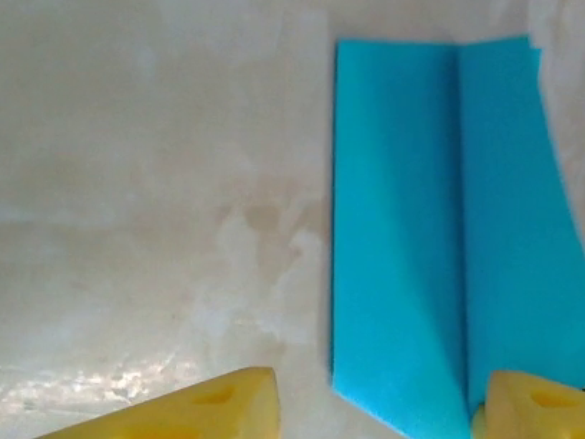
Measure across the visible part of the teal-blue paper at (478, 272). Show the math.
Physical size ≈ 12.9 cm
Opposite edges: (478, 43), (478, 403)
Apparent size = 403 − 43 = 360 px
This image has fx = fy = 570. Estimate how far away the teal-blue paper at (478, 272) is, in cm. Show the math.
Distance from the camera = focal length × physical size ÷ apparent size = 570 × 12.9 ÷ 360 = 20.4 cm
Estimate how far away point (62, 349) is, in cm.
10.7
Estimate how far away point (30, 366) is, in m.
0.103
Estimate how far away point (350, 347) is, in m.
0.169
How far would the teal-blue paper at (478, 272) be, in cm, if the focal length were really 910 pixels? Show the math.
Distance from the camera = focal length × physical size ÷ apparent size = 910 × 12.9 ÷ 360 = 32.6 cm
